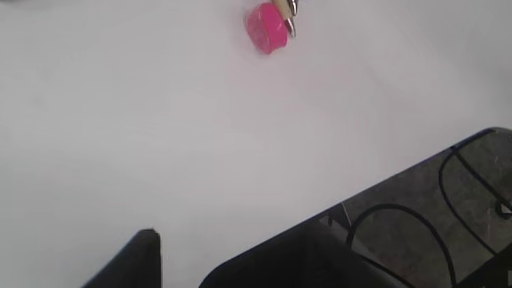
Q1. Which way, up or down in the wrist camera picture, should the jaws move so they point straight at the sharpener seen at (x=265, y=28)?
A1. Up

Q2. If the gripper moves 40 cm in the direction it points, is it still short of the sharpener seen at (x=265, y=28), or not? Return a boolean.
A2. False

Q3. If I wanted my jaws lined up with the sharpener seen at (x=265, y=28), how far would I slide sideways in centimetres? No need to be exact.
A3. Right: 3 cm

